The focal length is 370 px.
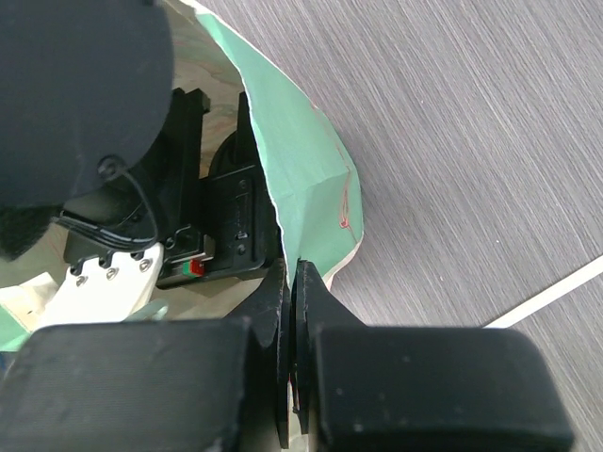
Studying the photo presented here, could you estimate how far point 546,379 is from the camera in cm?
3.3

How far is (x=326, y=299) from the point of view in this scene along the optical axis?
0.326ft

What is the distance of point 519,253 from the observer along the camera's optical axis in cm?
35.1

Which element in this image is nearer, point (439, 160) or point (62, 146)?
point (62, 146)

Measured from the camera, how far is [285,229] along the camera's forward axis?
0.434ft

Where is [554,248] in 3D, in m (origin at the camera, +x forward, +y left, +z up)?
(0.347, -0.239, -0.021)

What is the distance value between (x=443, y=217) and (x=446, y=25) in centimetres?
18.8

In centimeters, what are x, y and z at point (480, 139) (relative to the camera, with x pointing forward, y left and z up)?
(35.5, -17.1, 8.3)

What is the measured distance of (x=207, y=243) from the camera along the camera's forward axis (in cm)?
16.3

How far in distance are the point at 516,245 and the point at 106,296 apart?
34.8 centimetres

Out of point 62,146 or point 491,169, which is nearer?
point 62,146

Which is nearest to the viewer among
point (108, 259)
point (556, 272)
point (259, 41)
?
point (108, 259)

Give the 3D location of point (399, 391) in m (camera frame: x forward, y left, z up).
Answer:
(0.031, -0.008, -0.014)

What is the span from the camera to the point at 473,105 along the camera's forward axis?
35.6 cm

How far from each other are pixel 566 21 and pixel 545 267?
0.23 metres

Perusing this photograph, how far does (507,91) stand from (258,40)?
0.25 metres

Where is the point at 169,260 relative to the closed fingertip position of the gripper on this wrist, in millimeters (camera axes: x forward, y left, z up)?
(15, 57, 2)

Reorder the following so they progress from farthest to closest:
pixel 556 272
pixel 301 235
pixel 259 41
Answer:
pixel 259 41 > pixel 556 272 > pixel 301 235

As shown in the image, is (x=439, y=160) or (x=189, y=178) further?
(x=439, y=160)

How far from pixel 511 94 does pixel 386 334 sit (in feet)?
1.29

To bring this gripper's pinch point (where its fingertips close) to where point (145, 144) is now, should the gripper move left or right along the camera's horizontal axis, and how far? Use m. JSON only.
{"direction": "left", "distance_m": 0.048}

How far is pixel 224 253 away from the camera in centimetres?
16.7

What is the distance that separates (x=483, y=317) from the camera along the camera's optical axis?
354mm

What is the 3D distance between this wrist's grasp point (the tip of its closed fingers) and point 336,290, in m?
0.23

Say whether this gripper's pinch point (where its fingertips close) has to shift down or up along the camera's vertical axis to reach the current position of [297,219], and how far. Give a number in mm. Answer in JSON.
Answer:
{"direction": "up", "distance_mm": 20}

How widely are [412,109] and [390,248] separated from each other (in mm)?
138

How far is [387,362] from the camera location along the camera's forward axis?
0.108 feet
